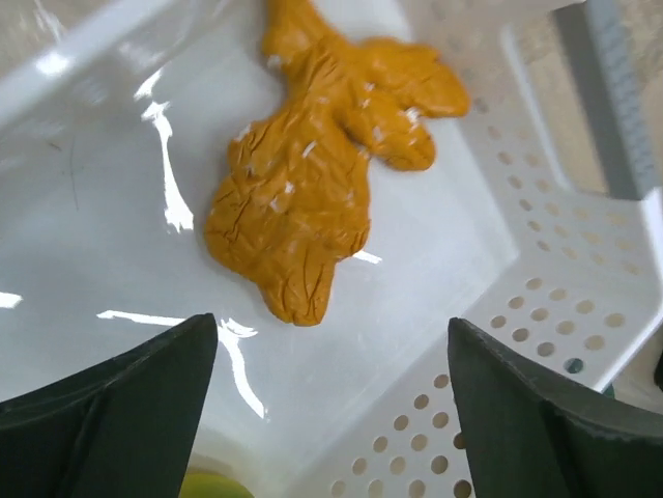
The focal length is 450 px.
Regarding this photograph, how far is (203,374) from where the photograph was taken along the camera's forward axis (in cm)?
13.7

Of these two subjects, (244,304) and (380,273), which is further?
(380,273)

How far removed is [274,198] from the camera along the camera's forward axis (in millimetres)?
170

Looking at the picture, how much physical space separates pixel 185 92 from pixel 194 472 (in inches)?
6.58

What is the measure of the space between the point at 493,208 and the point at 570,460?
0.651ft

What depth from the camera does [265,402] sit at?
0.217 meters

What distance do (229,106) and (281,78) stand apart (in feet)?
0.079

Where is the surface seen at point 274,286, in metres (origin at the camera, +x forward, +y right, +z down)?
(0.180, -0.023, 0.015)

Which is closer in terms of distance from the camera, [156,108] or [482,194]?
[156,108]

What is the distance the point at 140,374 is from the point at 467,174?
18.9 centimetres

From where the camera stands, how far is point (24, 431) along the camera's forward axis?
63 millimetres

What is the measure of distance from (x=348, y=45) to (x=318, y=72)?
0.018 meters

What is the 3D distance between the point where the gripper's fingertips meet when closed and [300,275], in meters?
0.038

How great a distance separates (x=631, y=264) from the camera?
19.8 centimetres

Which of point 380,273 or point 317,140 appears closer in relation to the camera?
point 317,140

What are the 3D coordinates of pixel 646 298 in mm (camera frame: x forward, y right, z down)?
(198, 146, 23)

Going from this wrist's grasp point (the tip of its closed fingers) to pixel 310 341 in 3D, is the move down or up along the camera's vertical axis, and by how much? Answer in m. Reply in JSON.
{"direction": "down", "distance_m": 0.020}

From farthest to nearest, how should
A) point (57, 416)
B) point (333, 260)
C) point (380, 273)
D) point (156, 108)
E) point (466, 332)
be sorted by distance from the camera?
point (380, 273)
point (333, 260)
point (156, 108)
point (466, 332)
point (57, 416)

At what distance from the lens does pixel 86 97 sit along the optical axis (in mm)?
156

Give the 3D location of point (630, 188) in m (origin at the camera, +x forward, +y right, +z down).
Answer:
(0.169, 0.117, -0.024)

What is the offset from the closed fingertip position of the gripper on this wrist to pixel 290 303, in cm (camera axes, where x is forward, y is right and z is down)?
(3.5, -1.6, -0.3)

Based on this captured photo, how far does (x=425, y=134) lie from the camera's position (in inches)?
7.69

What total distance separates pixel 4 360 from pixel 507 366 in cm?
17.4

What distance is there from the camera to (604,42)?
0.453 ft

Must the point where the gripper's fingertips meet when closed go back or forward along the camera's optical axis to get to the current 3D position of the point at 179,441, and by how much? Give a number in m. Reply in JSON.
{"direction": "back", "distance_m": 0.030}

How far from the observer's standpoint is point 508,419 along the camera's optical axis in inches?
3.54

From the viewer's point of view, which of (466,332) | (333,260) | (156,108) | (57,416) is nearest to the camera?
(57,416)
